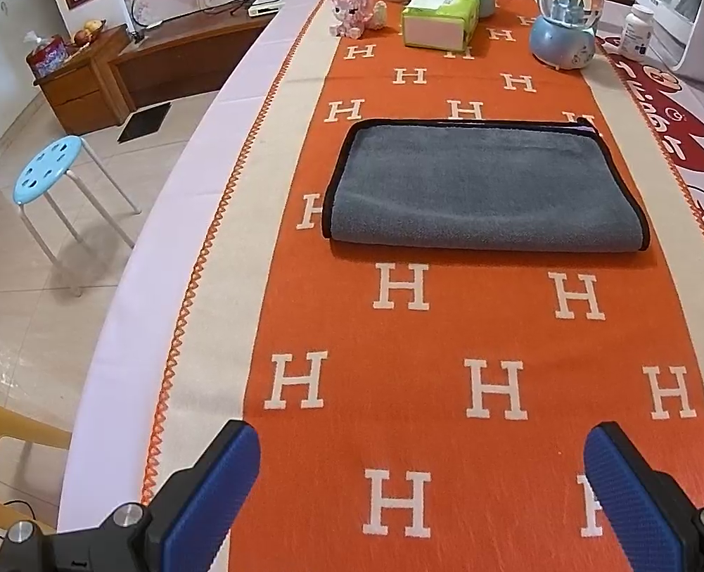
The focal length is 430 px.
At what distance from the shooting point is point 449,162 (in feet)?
1.386

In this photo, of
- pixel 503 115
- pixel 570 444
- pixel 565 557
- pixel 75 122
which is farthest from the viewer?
pixel 75 122

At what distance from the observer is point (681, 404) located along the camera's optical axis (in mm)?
261

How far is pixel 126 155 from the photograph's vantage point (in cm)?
189.2

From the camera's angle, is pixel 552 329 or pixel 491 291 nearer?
pixel 552 329

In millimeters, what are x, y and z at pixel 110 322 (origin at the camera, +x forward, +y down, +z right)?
(386, 33, -244)

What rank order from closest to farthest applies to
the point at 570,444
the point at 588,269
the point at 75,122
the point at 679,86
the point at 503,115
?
the point at 570,444 → the point at 588,269 → the point at 503,115 → the point at 679,86 → the point at 75,122

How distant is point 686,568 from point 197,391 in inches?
13.45

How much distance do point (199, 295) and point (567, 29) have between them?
1.936 feet

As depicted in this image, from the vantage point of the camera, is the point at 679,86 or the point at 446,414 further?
the point at 679,86

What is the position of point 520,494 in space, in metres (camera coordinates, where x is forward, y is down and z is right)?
(0.253, 0.142, 0.111)

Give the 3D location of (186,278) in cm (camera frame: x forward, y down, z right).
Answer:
(40.0, -0.9, -16.2)

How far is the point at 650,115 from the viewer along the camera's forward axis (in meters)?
0.471

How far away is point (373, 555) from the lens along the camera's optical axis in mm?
247

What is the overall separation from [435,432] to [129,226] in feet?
5.440

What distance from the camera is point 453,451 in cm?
27.9

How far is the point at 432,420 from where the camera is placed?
29.3cm

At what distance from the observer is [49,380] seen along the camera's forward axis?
125.7 centimetres

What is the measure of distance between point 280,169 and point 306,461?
31.1cm

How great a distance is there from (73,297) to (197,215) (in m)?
1.364

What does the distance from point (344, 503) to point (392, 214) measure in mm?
235

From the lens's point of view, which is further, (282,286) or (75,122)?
(75,122)

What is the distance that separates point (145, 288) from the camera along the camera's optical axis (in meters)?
0.402
